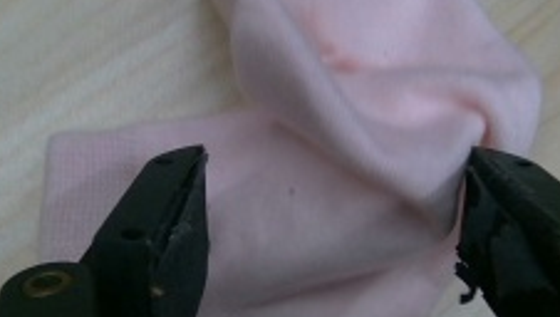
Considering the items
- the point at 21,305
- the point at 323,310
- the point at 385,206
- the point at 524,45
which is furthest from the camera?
the point at 524,45

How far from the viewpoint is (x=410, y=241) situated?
0.103 m

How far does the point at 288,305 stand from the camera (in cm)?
12.1

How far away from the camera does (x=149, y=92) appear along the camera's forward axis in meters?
0.128

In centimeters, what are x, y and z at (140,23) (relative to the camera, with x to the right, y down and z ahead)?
(-3.4, -3.3, 13.1)

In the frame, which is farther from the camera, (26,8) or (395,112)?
(26,8)

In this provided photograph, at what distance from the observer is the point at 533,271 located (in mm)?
75

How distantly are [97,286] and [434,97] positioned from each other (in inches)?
2.76

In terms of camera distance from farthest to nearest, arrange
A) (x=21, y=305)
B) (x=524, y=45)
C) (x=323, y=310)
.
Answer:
(x=524, y=45) → (x=323, y=310) → (x=21, y=305)

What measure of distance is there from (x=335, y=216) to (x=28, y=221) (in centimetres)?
6.8

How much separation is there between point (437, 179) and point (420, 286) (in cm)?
3.8

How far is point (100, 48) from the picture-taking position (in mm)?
129

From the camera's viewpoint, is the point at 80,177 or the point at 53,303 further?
the point at 80,177

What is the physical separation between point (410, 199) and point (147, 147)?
0.061 m

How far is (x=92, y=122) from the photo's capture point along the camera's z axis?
0.125m

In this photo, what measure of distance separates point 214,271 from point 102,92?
0.164 feet

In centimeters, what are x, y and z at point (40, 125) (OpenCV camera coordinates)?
(-5.4, -0.8, 12.3)

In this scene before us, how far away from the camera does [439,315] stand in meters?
0.124

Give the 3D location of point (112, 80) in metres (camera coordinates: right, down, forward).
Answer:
(-0.039, -0.018, 0.128)

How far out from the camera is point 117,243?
0.228 ft

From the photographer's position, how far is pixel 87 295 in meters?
0.066

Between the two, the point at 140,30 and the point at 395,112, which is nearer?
the point at 395,112
